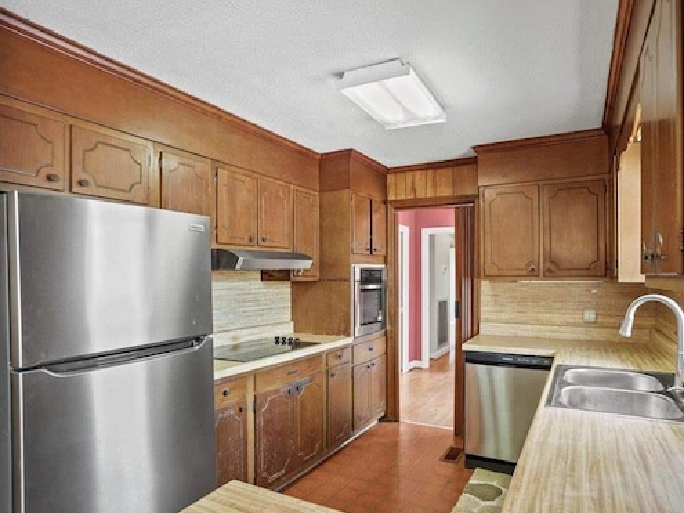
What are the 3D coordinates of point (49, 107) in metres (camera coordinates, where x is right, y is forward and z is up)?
(-1.24, 1.91, 0.64)

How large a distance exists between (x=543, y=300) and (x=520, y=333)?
33 centimetres

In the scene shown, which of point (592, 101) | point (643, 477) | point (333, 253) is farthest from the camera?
point (333, 253)

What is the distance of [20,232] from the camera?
1528 millimetres

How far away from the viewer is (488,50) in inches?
72.6

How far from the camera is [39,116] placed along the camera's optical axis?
1.88 metres

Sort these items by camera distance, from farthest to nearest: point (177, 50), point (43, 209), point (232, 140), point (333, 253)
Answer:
point (333, 253), point (232, 140), point (177, 50), point (43, 209)

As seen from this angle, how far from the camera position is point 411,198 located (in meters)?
3.95

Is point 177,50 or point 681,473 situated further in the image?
point 177,50

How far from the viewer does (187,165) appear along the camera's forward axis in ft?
8.35

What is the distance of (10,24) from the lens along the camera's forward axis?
5.80ft

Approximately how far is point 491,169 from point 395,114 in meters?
1.26

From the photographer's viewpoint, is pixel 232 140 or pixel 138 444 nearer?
pixel 138 444

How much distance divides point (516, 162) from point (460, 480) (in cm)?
239

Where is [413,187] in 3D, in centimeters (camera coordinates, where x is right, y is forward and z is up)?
(69, 393, 65)

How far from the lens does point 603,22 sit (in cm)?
160

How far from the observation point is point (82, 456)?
5.32 feet

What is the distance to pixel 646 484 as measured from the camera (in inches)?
39.1

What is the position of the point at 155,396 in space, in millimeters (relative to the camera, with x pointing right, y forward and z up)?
(-805, 1884, -609)

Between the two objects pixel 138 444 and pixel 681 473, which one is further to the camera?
pixel 138 444

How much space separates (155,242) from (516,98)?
2067mm

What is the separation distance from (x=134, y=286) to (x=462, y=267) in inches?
110

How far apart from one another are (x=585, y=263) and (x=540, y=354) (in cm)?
77
